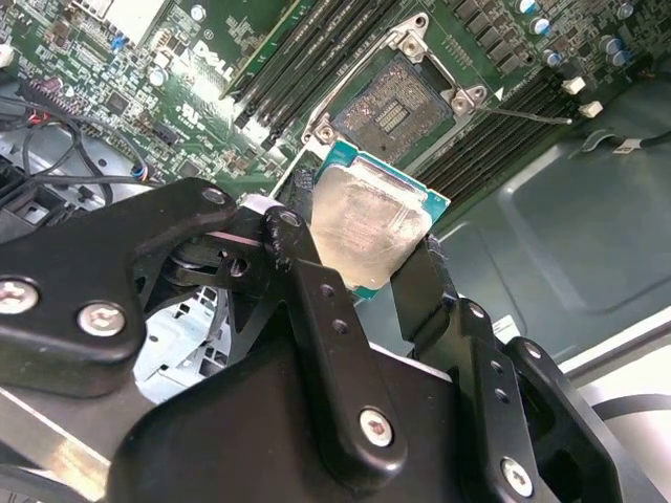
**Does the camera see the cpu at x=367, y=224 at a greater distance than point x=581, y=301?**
No.

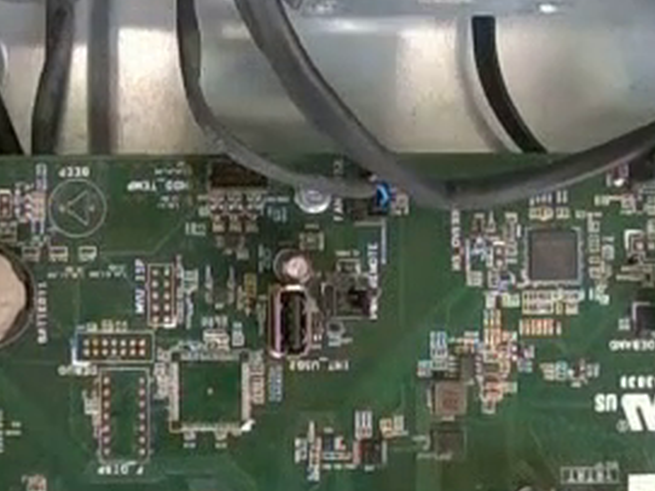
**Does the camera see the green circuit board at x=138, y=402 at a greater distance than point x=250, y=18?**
Yes.

